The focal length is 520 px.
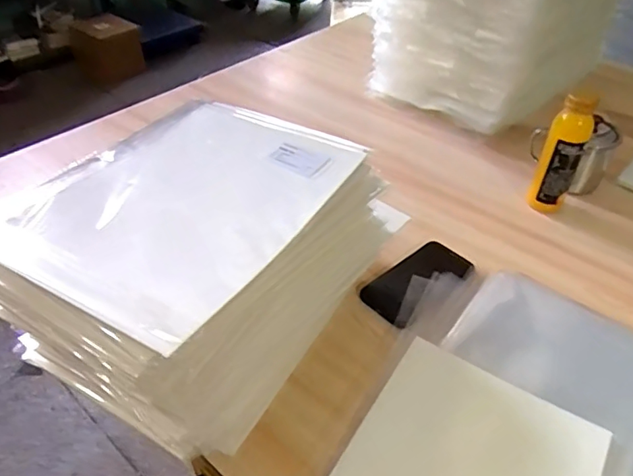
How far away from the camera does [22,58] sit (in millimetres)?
2282

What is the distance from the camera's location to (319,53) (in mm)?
1018

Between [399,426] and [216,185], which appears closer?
[399,426]

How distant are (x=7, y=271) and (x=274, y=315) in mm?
216

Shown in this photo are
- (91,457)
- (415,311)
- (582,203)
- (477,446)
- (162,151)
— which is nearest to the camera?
(477,446)

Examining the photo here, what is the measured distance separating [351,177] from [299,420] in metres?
0.25

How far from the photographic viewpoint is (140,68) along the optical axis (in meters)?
2.54

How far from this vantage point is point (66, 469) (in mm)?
1240

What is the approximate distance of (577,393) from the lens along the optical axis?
0.53 meters

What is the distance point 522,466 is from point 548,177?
0.41m

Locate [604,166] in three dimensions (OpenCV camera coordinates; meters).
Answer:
(0.432, -0.107, 0.783)

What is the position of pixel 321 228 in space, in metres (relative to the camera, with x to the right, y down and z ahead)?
(0.005, -0.008, 0.480)

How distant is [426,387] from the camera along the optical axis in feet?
1.74

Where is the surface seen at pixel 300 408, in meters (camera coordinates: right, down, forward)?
(-0.016, 0.175, 0.531)

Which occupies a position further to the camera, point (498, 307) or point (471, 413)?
point (498, 307)

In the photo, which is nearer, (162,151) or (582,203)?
(162,151)

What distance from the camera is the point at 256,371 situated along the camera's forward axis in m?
0.48

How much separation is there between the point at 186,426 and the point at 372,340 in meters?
0.24

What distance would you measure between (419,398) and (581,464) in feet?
0.51

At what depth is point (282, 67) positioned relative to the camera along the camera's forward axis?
99.8 cm

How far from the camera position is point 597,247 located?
68.9 centimetres

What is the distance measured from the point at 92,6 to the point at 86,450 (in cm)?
178.4

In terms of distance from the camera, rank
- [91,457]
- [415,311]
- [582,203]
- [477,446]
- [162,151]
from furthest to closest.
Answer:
[91,457]
[582,203]
[415,311]
[162,151]
[477,446]
